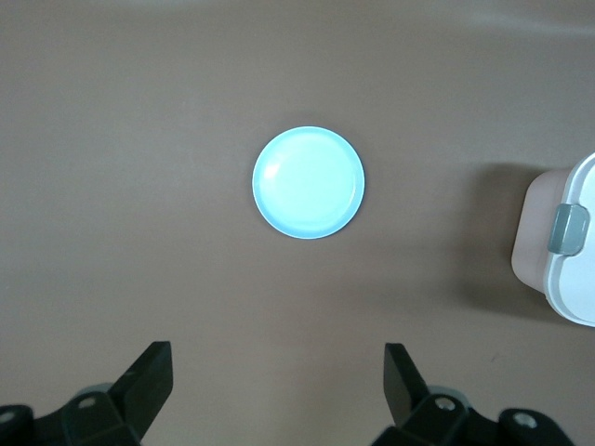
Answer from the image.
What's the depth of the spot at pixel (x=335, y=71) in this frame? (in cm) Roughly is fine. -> 60 cm
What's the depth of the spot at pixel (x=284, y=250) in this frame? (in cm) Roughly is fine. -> 63 cm
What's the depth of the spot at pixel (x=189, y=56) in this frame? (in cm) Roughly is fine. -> 60 cm
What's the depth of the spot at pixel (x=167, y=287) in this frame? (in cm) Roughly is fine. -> 64 cm
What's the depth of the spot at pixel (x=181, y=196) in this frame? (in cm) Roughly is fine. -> 63 cm
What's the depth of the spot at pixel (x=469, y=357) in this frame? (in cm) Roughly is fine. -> 63 cm
